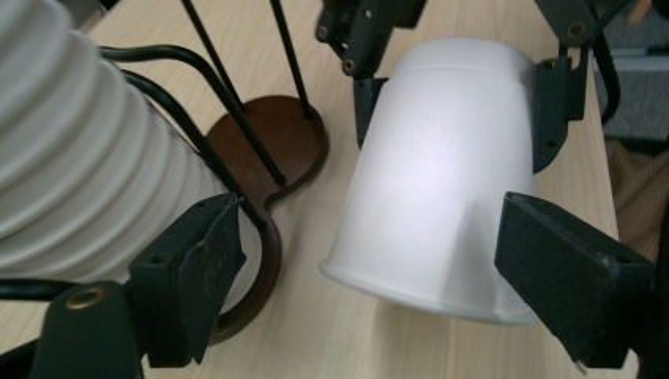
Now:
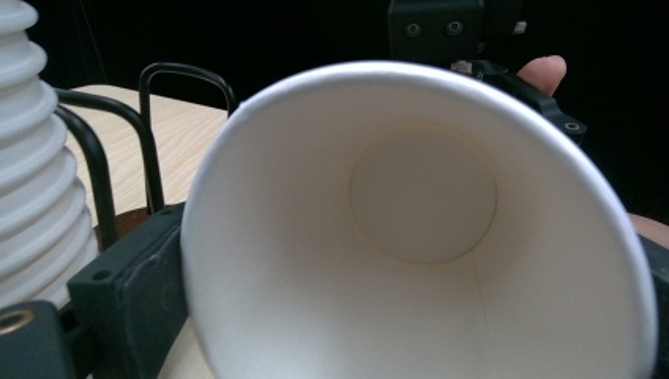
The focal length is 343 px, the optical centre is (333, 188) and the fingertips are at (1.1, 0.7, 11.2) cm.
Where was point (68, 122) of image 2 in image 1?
[139, 85]
